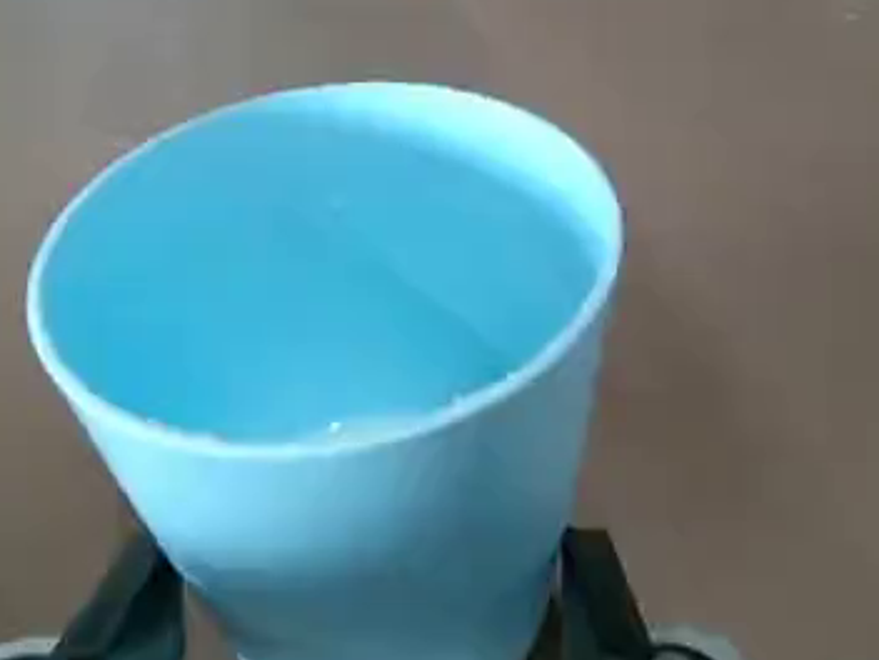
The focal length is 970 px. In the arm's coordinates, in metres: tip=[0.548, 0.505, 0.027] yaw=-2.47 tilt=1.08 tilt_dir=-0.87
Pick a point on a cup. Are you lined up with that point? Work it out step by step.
Cup: at (338, 373)
Going straight down, the gripper lands at: (392, 647)
Gap right in the picture ~ -0.008 m
Gap up in the picture ~ 0.035 m
Picture right, in the arm's axes = (cos(yaw), sin(yaw)) = (cos(-2.47), sin(-2.47)) = (-0.783, -0.622)
Picture up, in the arm's axes = (-sin(yaw), cos(yaw)) = (0.622, -0.783)
Move = gap right * picture right + gap up * picture up = -0.008 * (-0.783, -0.622) + 0.035 * (0.622, -0.783) = (0.028, -0.022) m
Goal = tip + move = (0.548, 0.505) + (0.028, -0.022) = (0.576, 0.483) m
Length of the move = sqrt(0.028**2 + (-0.022)**2) = 0.036 m
Lined up (within 0.02 m)? 0.036 >= 0.02, so no
